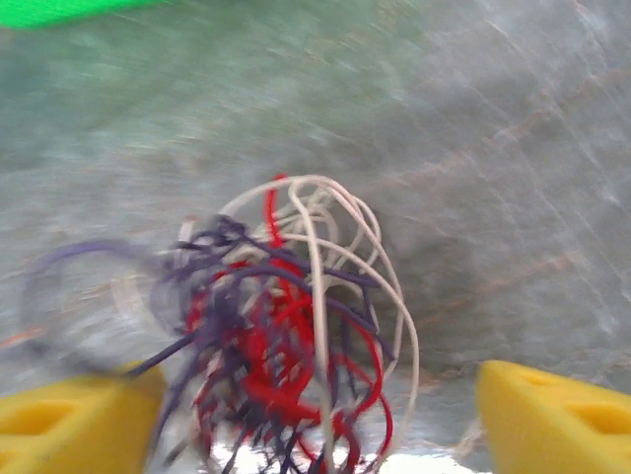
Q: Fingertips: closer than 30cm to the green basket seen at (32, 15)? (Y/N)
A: Y
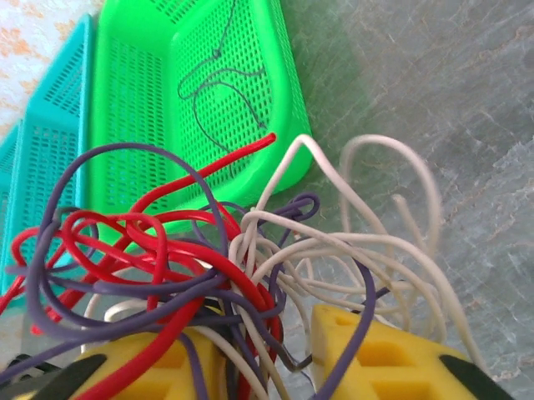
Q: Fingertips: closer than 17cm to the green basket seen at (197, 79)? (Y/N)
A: N
